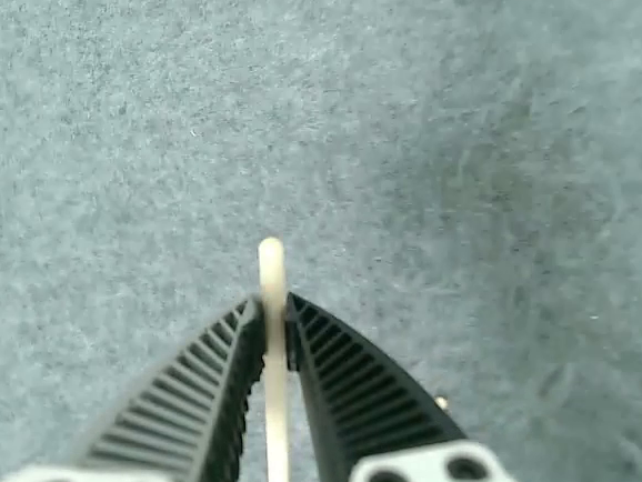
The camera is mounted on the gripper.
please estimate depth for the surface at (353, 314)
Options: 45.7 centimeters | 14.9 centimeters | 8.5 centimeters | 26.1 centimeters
26.1 centimeters
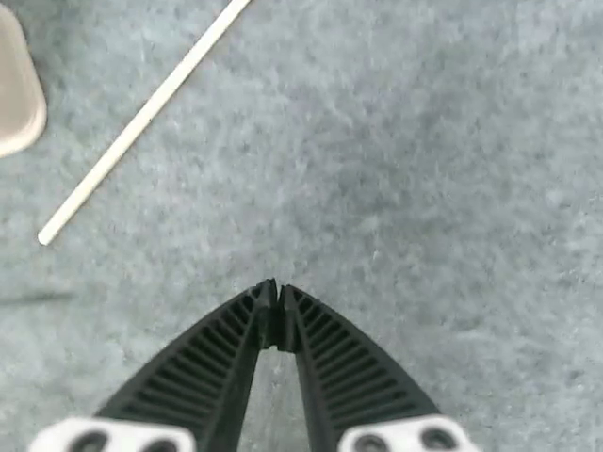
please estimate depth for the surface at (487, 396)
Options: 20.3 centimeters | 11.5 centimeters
20.3 centimeters
